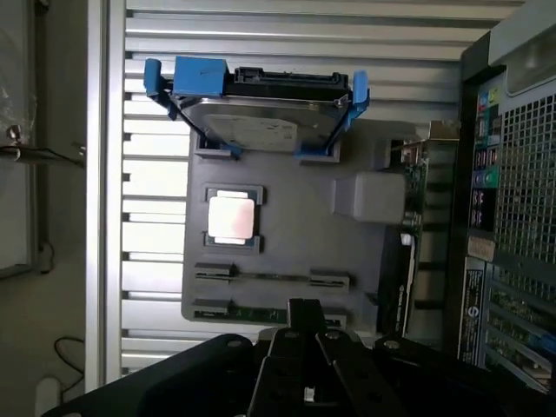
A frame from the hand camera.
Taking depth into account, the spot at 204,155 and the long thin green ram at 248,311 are 152 millimetres apart.
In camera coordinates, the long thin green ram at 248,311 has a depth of 328 millimetres.
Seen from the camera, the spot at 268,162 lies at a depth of 329 millimetres.
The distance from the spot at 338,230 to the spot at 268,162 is 94 millimetres.
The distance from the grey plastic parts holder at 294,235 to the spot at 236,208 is 62 millimetres.
